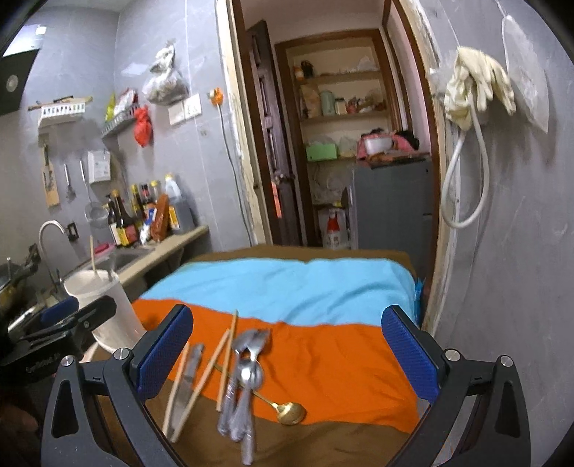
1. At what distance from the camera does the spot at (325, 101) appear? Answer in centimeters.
Close to 171.8 centimeters.
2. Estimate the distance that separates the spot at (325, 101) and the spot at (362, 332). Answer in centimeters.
Around 195.1 centimeters.
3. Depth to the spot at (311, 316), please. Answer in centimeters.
Roughly 31.7 centimeters.
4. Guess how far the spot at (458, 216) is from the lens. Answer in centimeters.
About 60.7 centimeters from the camera.
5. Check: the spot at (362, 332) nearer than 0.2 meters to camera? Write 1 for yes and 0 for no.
0
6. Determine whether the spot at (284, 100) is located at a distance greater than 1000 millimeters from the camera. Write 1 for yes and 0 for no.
1
